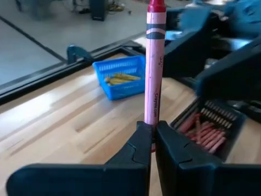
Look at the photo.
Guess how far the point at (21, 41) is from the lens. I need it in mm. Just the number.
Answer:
2447
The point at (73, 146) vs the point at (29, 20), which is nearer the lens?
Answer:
point at (73, 146)
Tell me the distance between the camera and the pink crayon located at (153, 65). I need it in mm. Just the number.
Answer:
84
